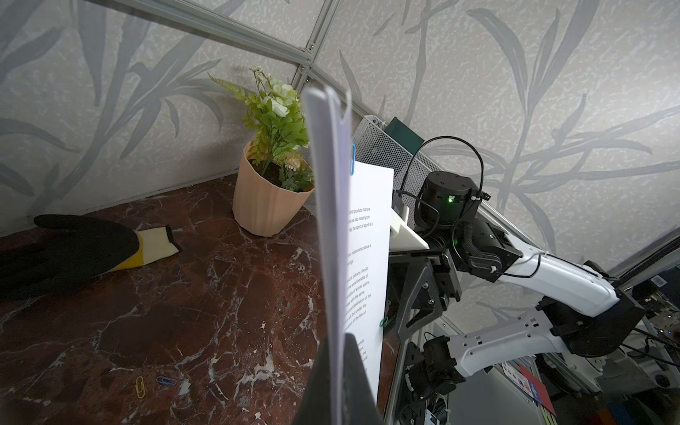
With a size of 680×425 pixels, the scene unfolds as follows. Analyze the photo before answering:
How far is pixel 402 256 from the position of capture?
0.291 metres

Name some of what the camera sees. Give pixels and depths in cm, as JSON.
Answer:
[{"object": "potted plant", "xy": [263, 205], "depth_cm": 58.0}, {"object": "loose yellow paperclip", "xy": [139, 386], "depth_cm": 34.9}, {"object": "loose blue paperclip", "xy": [166, 380], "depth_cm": 36.9}]

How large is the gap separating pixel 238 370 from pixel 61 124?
479mm

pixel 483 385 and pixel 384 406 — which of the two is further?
pixel 483 385

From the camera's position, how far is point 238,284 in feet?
1.762

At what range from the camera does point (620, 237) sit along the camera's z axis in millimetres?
600

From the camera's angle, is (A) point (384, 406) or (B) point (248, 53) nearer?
(A) point (384, 406)

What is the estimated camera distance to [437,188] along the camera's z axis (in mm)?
314

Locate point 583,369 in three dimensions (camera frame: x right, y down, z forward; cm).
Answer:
(106.4, 64.5, 103.6)

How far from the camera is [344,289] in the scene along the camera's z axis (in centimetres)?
9.3

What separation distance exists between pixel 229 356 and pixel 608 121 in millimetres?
935

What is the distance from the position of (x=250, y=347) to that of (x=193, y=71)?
21.48 inches

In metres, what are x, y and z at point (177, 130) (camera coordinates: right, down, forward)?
(-0.380, -0.178, 0.560)

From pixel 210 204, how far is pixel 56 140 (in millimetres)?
298

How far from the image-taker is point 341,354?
0.079m

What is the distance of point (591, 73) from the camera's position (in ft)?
1.751

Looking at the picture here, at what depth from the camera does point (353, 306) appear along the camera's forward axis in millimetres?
144
